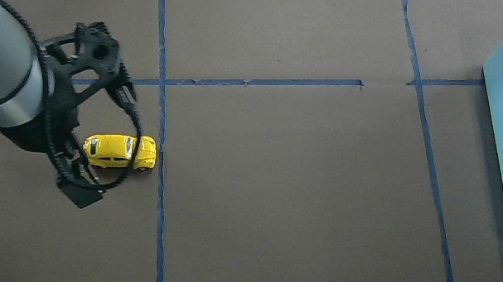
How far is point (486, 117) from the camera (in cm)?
87.8
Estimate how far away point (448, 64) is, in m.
0.912
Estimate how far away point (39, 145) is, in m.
0.538
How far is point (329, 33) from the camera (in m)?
0.934
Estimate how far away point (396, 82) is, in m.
0.902
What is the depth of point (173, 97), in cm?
88.6
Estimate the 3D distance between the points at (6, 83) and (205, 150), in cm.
45.2
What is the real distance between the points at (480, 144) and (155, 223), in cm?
49.7
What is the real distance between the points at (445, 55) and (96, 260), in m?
0.632
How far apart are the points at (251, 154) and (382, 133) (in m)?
0.202
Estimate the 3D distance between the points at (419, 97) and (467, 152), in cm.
10.7
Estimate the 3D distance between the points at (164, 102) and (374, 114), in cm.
32.3
